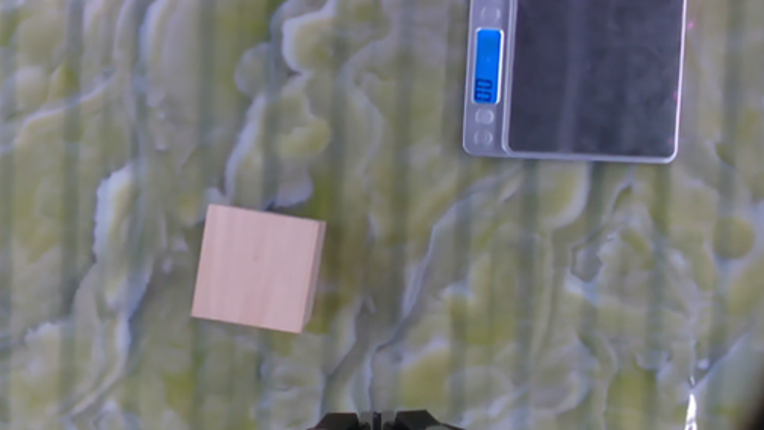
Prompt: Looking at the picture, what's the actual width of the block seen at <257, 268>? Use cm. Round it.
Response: Approx. 6cm

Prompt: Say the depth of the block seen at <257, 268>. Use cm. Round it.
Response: Approx. 36cm

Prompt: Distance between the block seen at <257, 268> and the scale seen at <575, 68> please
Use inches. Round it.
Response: Approx. 9in

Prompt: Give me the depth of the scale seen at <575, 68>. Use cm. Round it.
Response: Approx. 40cm

